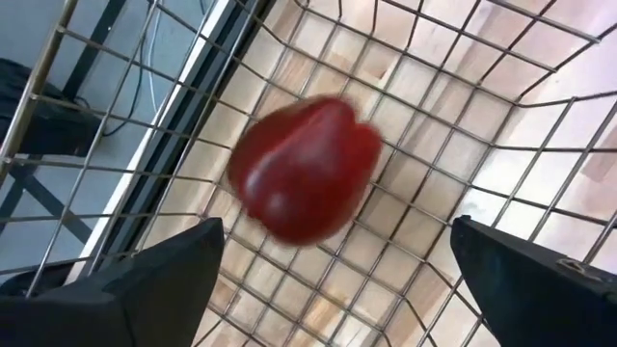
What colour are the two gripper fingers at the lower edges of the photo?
The gripper fingers are black.
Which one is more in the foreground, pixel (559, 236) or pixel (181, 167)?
pixel (559, 236)
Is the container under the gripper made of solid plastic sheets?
No, the container is made of an open wire grid, not solid plastic sheets.
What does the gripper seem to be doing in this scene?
It seems to be either picking up or placing a rounded object in a wire basket.
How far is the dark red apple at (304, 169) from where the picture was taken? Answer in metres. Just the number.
0.151
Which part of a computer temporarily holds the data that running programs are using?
RAM
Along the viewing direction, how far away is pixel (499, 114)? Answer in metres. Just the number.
0.194
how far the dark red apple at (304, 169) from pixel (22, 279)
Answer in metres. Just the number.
0.281
